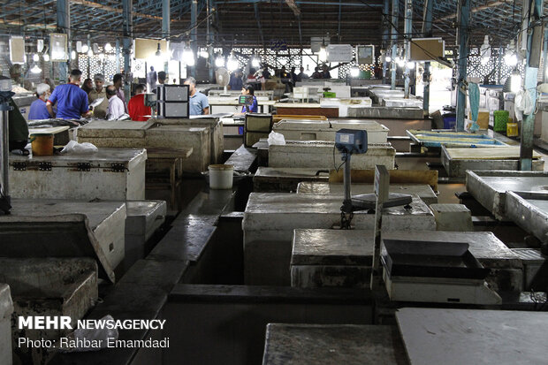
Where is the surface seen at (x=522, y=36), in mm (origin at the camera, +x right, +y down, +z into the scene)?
(3327, -1950, 8133)

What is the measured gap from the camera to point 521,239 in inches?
222

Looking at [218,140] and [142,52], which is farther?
[142,52]

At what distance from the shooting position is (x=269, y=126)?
9.27m

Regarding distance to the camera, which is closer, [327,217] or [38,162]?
[327,217]

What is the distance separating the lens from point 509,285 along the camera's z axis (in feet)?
12.0

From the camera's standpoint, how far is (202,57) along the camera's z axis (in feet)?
96.5

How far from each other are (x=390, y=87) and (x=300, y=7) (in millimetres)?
7690

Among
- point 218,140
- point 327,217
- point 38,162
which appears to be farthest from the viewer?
point 218,140

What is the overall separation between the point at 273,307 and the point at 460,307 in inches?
44.5

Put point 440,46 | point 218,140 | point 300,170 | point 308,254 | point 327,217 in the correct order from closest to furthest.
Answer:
point 308,254 < point 327,217 < point 300,170 < point 218,140 < point 440,46

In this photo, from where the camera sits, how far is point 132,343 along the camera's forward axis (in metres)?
3.09

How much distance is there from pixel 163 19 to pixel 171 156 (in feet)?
39.6

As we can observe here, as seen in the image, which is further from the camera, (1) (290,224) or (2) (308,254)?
(1) (290,224)

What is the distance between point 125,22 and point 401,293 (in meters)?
14.3

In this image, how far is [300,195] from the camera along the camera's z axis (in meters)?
5.06

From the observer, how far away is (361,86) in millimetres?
27828

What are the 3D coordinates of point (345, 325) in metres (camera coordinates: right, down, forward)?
(0.34, 0.68, 2.88)

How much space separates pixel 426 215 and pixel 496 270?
780 mm

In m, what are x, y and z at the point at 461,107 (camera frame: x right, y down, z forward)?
(3.76, -1.50, 12.16)

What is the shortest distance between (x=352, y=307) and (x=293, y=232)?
0.85 metres

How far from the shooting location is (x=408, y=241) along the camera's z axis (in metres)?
3.30

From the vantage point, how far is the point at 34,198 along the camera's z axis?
17.2 ft
